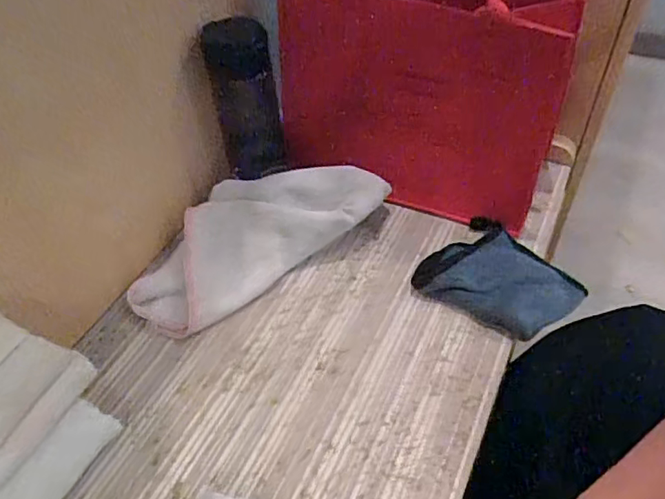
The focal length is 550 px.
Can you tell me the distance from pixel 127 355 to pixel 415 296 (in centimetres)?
29.5

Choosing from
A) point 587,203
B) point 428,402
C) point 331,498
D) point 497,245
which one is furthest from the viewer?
point 587,203

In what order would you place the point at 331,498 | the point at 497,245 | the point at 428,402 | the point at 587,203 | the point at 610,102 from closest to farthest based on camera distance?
the point at 331,498
the point at 428,402
the point at 497,245
the point at 610,102
the point at 587,203

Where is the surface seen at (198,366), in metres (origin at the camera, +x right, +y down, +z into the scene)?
(-0.129, 0.112, 0.529)

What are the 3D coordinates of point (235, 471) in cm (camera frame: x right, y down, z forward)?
(-8.1, 18.4, 45.6)

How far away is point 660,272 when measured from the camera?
55.40 inches

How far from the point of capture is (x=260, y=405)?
49.4cm

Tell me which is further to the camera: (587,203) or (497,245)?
(587,203)

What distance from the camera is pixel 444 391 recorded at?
49.6 cm

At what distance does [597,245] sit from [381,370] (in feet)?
3.62

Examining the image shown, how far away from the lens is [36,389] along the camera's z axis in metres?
0.41

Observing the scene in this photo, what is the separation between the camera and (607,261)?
1.41 m

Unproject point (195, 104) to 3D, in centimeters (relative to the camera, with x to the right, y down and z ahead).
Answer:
(-15.4, -16.3, 61.6)

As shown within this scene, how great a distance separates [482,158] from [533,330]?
26.6 cm

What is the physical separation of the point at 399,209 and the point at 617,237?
3.241 ft

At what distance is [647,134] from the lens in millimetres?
1482

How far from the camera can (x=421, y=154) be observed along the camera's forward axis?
719 millimetres

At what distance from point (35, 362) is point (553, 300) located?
460 millimetres

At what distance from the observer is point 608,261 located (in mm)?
1409

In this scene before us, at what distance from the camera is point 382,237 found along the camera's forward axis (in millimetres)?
633

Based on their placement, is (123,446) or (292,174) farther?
(292,174)

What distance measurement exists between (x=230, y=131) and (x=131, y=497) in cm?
40.3

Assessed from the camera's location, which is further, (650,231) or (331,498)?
(650,231)
